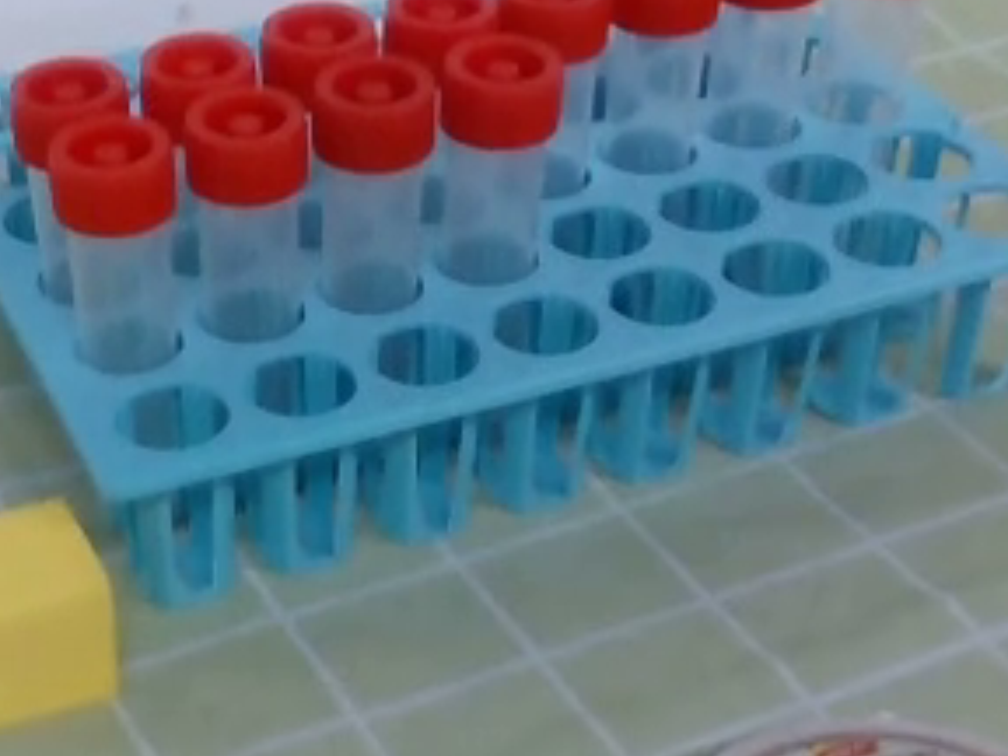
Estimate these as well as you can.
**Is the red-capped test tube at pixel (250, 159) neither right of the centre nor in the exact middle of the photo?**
yes

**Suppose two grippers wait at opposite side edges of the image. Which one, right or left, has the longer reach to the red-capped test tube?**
right

